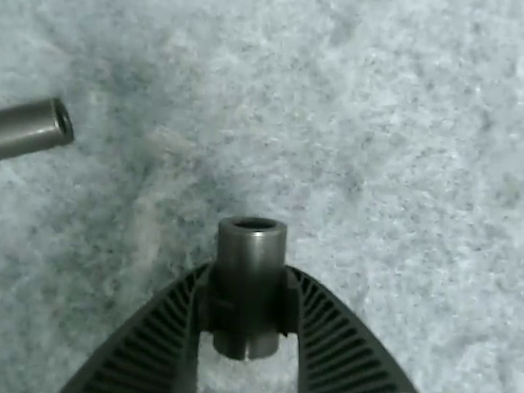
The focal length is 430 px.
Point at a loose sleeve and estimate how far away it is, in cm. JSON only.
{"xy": [13, 128], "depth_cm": 15.2}
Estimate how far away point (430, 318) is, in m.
0.151
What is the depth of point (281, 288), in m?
0.119
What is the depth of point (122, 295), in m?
0.148
